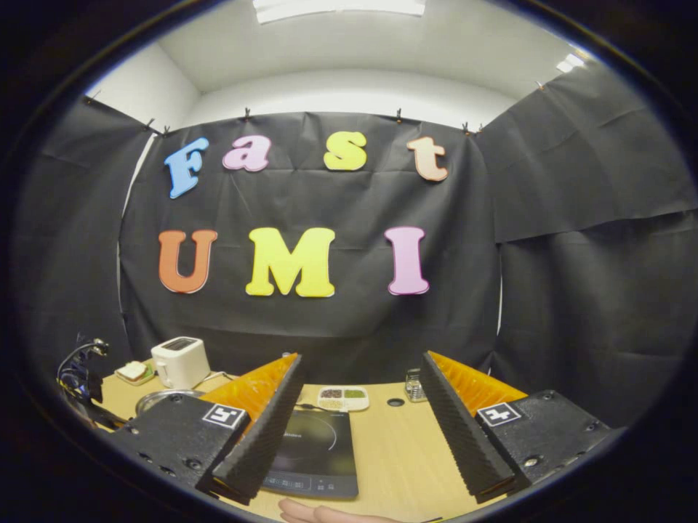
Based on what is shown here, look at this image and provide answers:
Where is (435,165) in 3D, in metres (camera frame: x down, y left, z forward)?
(-0.537, -0.418, 1.000)

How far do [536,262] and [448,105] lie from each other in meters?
1.341

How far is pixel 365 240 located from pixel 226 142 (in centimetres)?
93.8

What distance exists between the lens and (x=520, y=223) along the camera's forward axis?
29.92 inches

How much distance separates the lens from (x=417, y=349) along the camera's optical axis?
891 mm

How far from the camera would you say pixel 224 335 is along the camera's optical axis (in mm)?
852

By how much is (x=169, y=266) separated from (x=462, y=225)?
1334 millimetres

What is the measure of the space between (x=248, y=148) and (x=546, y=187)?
52.18 inches

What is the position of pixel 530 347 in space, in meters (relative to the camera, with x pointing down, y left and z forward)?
(0.376, -0.700, 0.642)

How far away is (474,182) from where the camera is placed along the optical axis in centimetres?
97.1

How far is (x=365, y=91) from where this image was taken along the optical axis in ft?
3.716

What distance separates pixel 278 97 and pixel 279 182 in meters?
0.811

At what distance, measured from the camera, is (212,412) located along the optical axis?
6.2 centimetres

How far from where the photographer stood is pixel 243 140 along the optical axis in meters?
0.953

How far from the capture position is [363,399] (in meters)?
0.629

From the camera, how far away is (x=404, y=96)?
115.4 centimetres

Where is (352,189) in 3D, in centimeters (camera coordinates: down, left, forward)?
(-36.3, -1.2, 99.3)

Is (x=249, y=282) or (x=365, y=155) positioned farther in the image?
(x=365, y=155)

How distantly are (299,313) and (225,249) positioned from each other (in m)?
0.441
